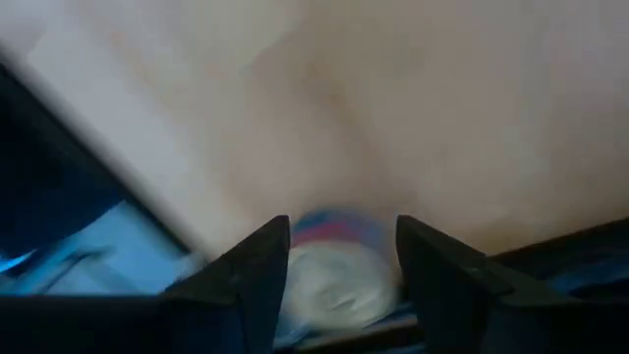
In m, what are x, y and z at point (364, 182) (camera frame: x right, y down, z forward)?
(0.034, 0.004, 0.220)

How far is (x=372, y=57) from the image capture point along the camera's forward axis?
6.95 inches

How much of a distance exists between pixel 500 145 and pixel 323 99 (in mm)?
110

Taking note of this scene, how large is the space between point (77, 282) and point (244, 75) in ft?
1.041

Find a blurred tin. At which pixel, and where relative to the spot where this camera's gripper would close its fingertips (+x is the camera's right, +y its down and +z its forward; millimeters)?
(334,270), offset (3, 44, 103)

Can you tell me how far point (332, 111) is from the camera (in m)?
0.197

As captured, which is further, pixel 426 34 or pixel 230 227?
pixel 230 227

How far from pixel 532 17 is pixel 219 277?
18.3 cm

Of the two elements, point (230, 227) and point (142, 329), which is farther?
point (230, 227)

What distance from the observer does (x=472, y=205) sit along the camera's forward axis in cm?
21.6

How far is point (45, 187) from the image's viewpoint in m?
0.261

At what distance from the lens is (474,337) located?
0.212 ft

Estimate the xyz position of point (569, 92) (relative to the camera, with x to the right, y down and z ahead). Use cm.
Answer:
(13.7, -4.5, 16.9)

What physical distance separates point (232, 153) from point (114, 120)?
88 mm

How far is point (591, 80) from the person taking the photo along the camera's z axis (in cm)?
16.4

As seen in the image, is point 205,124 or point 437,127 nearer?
point 437,127

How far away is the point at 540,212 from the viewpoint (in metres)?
0.210

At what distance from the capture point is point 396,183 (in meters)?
0.216
